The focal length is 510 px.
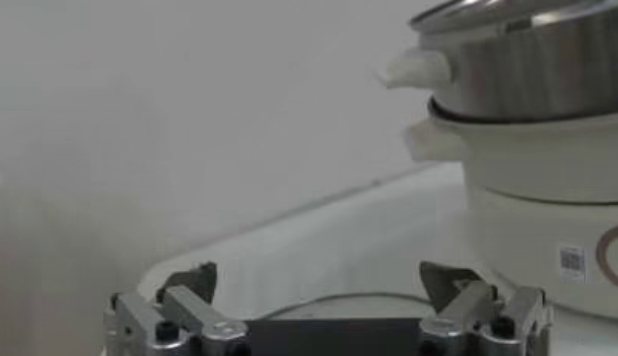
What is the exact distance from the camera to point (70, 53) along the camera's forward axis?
2.170 feet

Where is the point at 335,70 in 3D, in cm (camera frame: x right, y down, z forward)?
(3.5, -14.6, 68.0)

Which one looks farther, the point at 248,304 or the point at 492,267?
the point at 248,304

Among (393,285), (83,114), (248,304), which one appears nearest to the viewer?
(393,285)

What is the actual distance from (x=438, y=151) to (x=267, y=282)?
0.877 ft

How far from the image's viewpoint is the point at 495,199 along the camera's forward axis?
372 millimetres

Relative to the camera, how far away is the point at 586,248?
0.321 m

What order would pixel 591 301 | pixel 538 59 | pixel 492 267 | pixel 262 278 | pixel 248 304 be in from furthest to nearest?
1. pixel 262 278
2. pixel 248 304
3. pixel 492 267
4. pixel 591 301
5. pixel 538 59

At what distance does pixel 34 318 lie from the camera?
30.37 inches

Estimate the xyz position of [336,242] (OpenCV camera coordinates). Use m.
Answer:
(0.032, 0.075, 0.596)

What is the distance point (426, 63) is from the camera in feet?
1.166

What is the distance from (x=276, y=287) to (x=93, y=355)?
1.379 ft

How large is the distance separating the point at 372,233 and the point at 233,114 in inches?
9.97

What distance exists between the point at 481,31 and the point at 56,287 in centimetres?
71.0

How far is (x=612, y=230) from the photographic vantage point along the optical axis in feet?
1.002

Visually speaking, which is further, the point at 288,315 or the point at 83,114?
the point at 83,114

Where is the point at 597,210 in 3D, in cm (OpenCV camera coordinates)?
(17.3, 1.9, 30.9)

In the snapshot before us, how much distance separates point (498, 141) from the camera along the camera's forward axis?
335 millimetres

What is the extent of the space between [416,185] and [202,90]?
0.315m

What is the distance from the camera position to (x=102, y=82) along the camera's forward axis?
674 millimetres

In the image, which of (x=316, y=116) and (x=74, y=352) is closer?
(x=316, y=116)

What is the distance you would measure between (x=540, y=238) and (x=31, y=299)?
0.727 m

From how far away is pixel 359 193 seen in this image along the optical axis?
71.9cm
